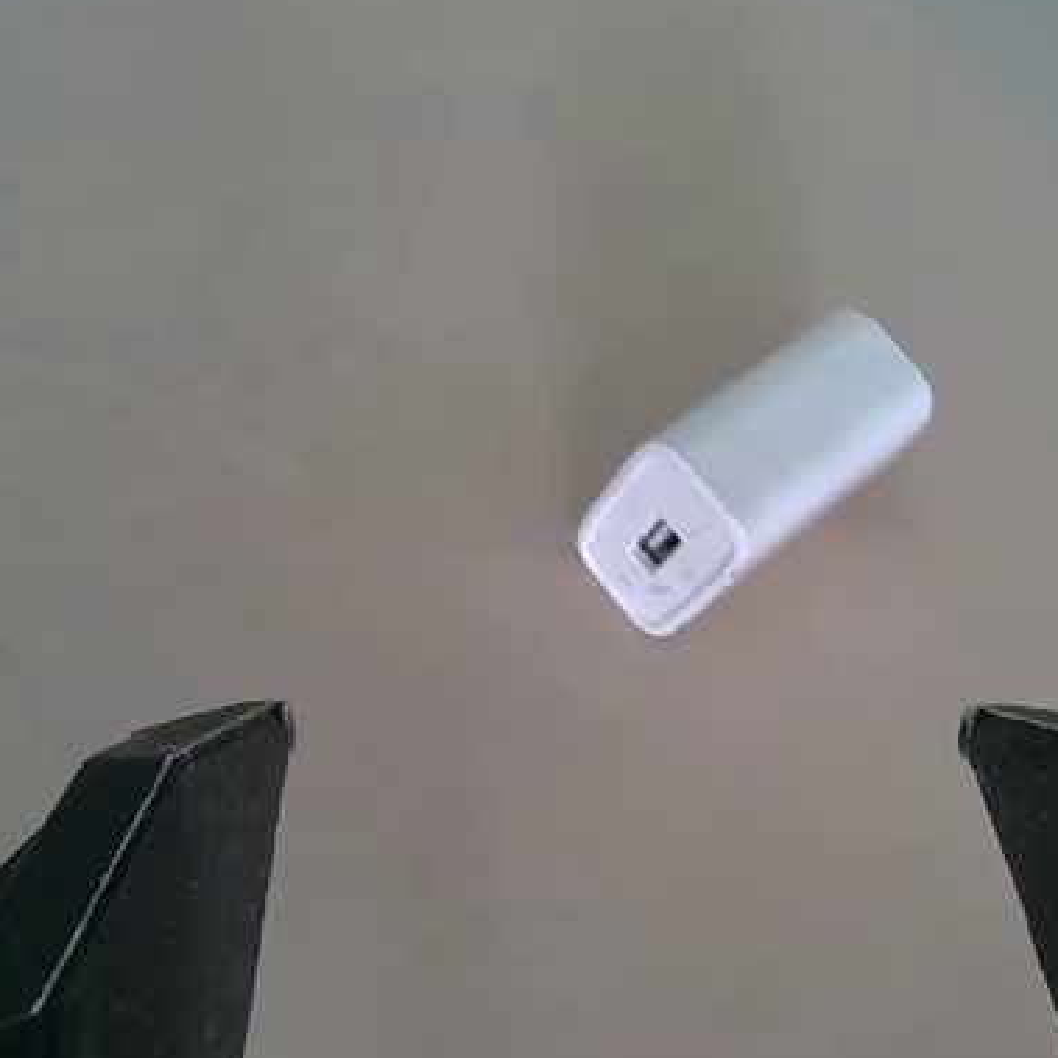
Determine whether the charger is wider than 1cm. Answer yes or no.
Yes
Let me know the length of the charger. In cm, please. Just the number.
5.8
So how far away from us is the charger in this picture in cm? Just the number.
15.3
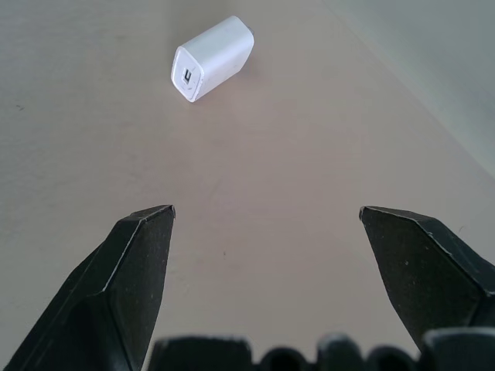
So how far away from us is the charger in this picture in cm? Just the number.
17.1
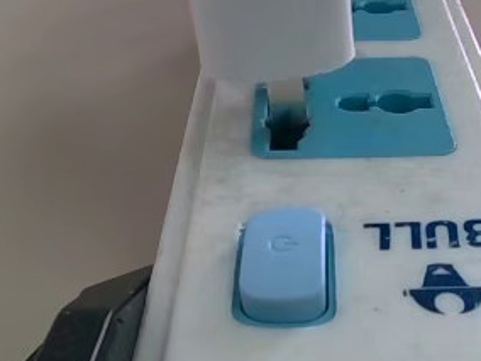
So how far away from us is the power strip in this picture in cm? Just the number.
8.6
